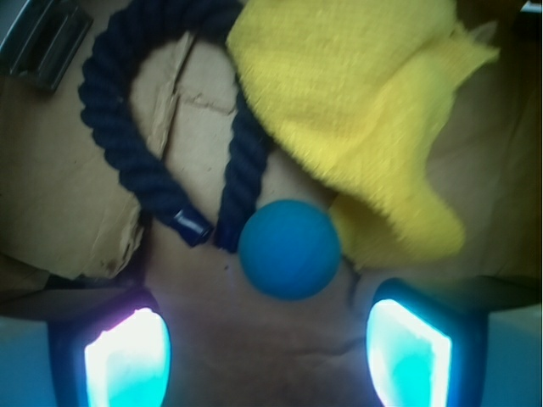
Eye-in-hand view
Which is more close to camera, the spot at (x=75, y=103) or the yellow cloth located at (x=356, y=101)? the yellow cloth located at (x=356, y=101)
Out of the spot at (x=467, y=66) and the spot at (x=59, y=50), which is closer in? the spot at (x=467, y=66)
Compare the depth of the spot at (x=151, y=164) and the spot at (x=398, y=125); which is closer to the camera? the spot at (x=398, y=125)
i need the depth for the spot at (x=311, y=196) 4.8 in
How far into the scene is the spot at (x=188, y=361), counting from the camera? 4.9 in
